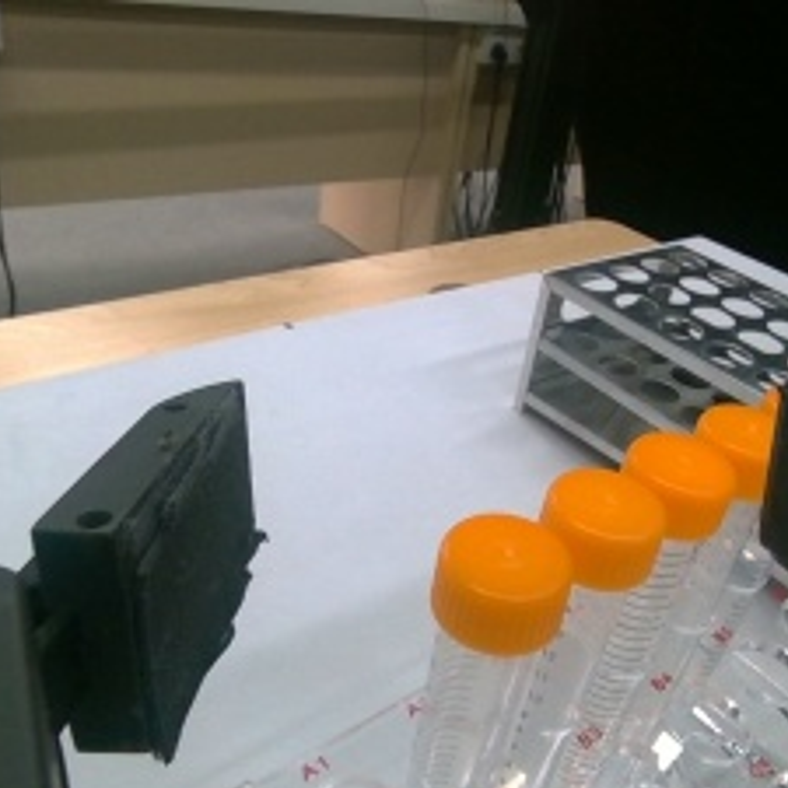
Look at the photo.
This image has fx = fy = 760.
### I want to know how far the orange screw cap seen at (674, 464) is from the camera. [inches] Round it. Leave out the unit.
6

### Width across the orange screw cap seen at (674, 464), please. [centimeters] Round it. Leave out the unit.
2

